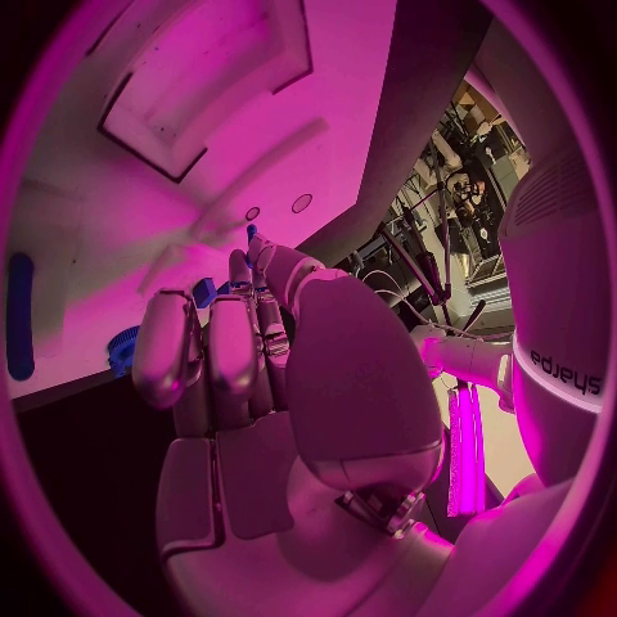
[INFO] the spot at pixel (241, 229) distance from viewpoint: 133 mm
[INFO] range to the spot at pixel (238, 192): 99 mm
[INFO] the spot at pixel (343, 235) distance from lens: 374 mm
